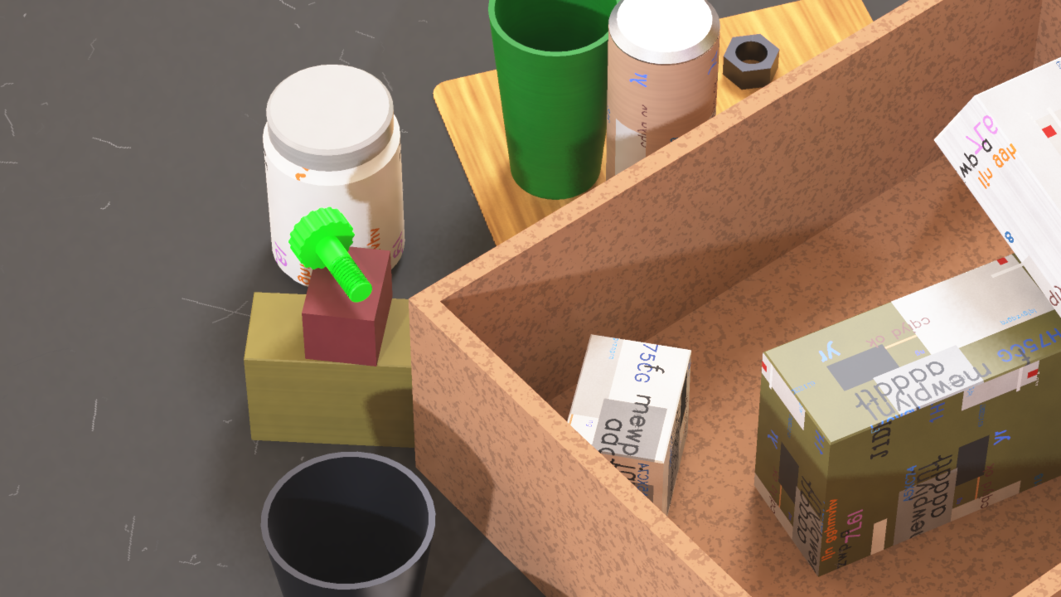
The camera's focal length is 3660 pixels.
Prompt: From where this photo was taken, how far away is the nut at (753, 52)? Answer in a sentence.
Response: I'd say 1.90 m.

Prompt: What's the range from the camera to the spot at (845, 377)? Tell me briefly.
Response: Close to 1.63 m.

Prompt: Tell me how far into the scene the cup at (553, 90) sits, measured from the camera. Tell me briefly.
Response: Looks like 1.77 m.

